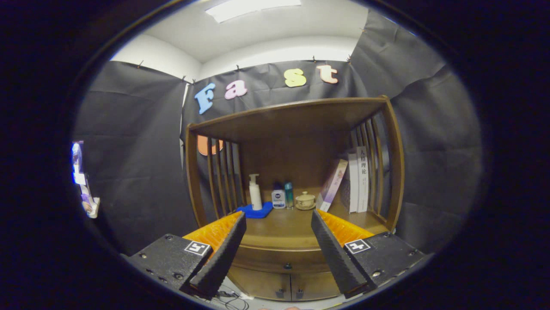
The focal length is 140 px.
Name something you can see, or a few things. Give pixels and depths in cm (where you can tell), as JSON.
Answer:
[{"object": "pale lidded teacup", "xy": [305, 200], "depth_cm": 51.8}, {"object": "slim teal bottle", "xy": [289, 194], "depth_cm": 58.4}, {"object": "small dark knob", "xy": [287, 266]}, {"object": "brown countertop", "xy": [279, 224], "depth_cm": 42.4}, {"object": "white pump bottle", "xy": [255, 192], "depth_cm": 56.3}, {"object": "blue cloth", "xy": [256, 214], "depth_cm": 49.2}]

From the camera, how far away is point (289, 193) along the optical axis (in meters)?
0.58

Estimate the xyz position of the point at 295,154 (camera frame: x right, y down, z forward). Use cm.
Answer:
(7.3, -1.4, 60.7)

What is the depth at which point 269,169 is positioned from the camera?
2.068 feet

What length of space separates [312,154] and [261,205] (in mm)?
337

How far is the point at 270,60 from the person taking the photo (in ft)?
4.00

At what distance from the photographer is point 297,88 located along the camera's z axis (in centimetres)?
97.7

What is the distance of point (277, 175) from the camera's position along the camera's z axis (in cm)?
62.4

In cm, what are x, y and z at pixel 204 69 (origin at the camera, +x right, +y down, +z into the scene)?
(-117.4, -158.9, 149.8)

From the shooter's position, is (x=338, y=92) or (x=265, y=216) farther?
(x=338, y=92)

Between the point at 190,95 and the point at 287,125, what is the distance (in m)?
1.32

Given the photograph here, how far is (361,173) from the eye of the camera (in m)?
0.40

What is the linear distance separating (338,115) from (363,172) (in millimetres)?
231

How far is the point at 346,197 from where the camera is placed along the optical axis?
0.46 metres

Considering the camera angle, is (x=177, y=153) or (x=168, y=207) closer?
(x=168, y=207)

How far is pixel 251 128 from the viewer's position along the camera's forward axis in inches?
16.49

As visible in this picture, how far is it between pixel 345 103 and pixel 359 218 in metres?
0.40

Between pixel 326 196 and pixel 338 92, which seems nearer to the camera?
pixel 326 196
